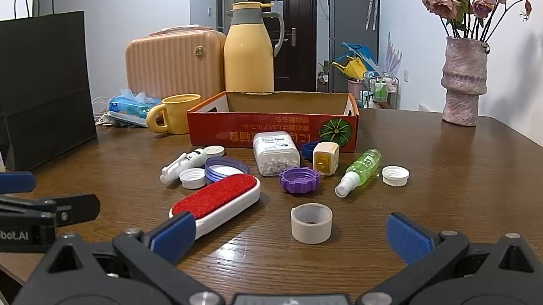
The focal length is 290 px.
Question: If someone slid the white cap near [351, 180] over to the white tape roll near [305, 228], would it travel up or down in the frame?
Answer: down

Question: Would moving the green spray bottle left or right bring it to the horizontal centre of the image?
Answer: left

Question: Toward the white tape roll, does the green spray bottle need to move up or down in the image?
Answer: down

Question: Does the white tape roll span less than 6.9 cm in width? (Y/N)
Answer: Y

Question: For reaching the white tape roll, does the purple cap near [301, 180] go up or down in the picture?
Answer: down

